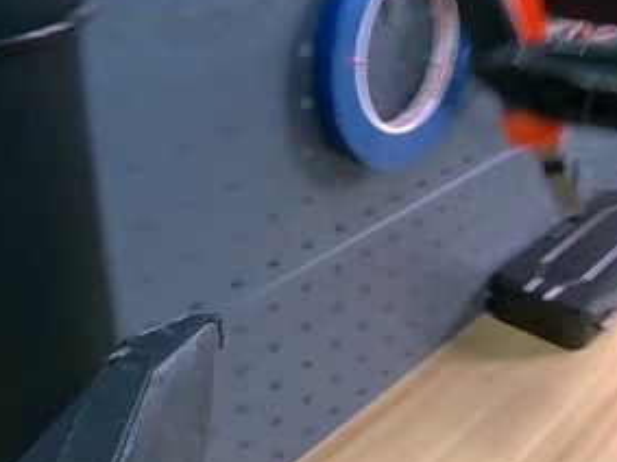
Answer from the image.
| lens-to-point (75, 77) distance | 18.4 cm |
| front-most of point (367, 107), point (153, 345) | point (153, 345) |
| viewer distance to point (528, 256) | 62.3 cm |
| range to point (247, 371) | 42.1 cm |
